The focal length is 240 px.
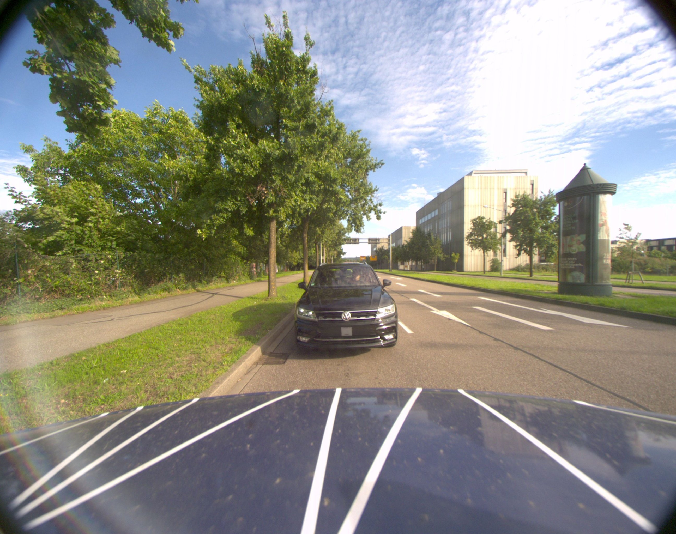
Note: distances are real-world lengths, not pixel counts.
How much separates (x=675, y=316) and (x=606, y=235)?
15.1 ft

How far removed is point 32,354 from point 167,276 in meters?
7.33

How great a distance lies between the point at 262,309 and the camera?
8.35 m

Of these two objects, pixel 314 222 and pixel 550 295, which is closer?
pixel 550 295

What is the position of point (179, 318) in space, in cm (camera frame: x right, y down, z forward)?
(-490, 150, 729)

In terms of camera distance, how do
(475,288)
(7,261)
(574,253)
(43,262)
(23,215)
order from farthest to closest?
(475,288)
(574,253)
(23,215)
(43,262)
(7,261)

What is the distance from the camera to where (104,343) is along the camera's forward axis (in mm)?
4924

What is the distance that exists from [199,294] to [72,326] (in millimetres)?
6493

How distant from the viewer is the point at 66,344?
15.5 ft

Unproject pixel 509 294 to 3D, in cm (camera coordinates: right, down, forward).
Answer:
(789, 113, 1099)

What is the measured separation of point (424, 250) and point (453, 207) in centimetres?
1447

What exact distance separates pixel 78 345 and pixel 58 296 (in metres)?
3.58

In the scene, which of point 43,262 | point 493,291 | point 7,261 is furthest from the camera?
point 493,291

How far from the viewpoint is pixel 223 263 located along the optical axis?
16.1 metres

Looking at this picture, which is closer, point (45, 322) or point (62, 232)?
point (45, 322)

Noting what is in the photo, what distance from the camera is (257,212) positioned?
11.7 m

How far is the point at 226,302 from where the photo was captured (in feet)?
34.0

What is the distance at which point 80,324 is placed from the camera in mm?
6196

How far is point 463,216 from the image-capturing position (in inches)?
2320

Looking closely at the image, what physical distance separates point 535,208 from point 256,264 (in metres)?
33.3

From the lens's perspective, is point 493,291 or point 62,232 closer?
point 62,232

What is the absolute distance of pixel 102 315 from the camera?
7282 millimetres

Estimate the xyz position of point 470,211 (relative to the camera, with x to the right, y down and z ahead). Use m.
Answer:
(31.95, -14.13, 57.89)
